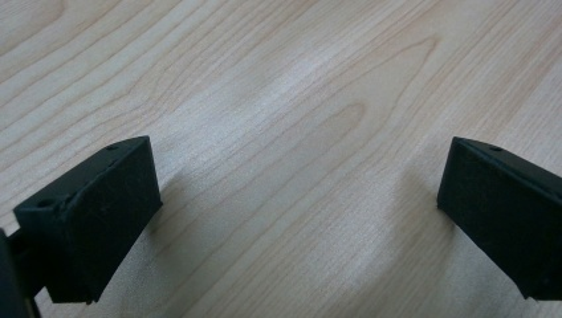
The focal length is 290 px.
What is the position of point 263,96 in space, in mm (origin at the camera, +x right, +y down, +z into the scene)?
(-6, -24, 109)

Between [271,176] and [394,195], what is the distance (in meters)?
0.042

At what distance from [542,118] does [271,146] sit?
0.104 meters

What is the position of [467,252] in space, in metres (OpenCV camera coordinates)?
(0.059, 0.030, 0.090)

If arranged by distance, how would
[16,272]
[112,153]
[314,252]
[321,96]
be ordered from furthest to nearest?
[321,96] → [314,252] → [112,153] → [16,272]

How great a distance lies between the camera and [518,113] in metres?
0.109

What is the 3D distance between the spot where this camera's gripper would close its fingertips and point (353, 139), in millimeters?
23

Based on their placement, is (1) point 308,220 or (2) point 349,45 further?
(2) point 349,45

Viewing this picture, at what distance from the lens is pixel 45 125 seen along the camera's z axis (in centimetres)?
10.2

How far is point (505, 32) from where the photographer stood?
0.124m

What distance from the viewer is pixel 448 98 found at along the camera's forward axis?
0.110m

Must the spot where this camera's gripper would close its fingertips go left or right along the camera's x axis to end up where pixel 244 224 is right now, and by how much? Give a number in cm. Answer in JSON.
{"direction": "left", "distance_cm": 2.2}

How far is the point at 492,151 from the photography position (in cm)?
6.9

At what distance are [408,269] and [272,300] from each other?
0.043 metres

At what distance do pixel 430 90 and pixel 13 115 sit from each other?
0.511 ft

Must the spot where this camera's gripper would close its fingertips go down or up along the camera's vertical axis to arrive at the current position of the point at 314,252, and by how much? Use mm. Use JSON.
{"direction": "down", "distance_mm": 22}

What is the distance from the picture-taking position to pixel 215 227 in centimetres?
9.1

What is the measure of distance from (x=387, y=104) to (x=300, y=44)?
0.043m

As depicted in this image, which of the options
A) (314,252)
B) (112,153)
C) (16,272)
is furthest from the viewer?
(314,252)

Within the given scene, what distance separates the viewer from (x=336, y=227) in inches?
3.60

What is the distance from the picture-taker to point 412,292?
8.5 cm

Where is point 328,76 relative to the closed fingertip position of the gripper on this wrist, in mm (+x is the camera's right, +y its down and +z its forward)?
(8, -39, 0)

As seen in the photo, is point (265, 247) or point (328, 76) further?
point (328, 76)

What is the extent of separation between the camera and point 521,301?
0.279 feet

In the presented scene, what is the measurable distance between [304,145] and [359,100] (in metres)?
0.029

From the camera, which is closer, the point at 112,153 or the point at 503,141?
the point at 112,153

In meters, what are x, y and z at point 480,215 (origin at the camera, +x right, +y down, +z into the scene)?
(0.049, 0.014, 0.069)
